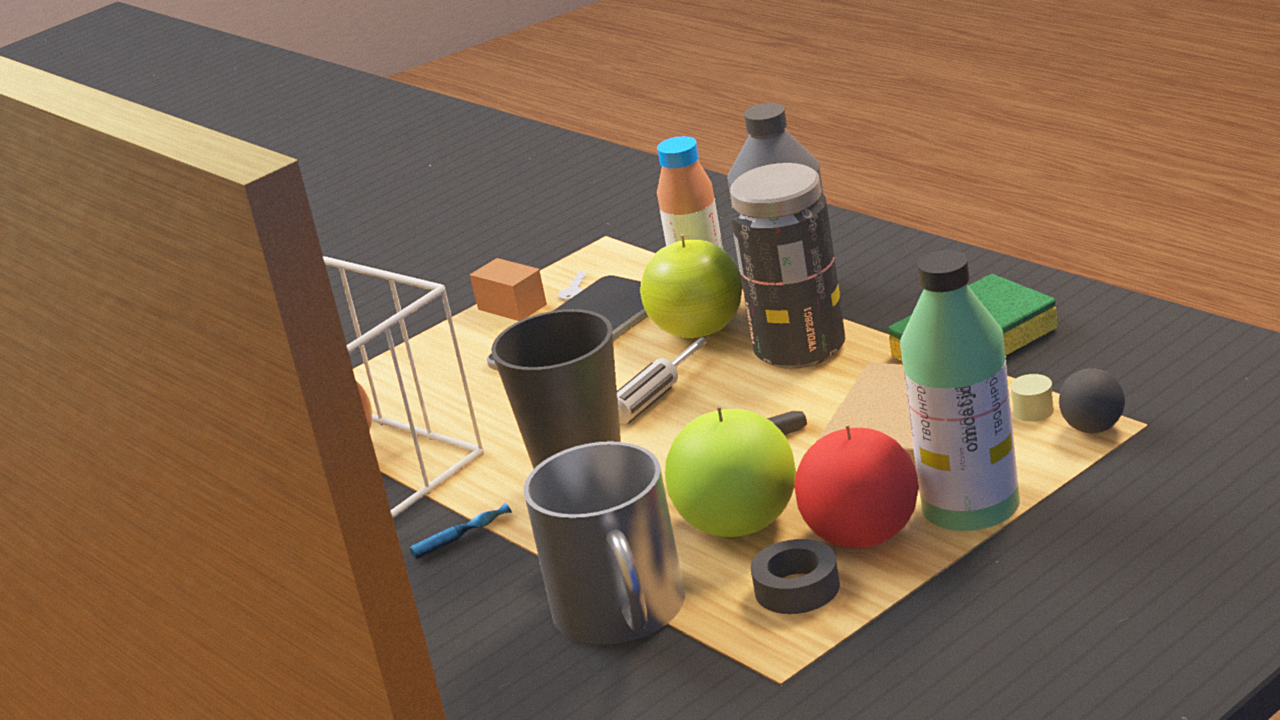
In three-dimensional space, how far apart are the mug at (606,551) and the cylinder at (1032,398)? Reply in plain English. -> The distance from the mug at (606,551) to the cylinder at (1032,398) is 0.34m.
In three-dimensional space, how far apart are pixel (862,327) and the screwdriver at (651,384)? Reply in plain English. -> The distance from pixel (862,327) to the screwdriver at (651,384) is 0.17m.
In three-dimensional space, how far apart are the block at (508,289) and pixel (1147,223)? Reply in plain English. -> The distance from the block at (508,289) to pixel (1147,223) is 1.65m.
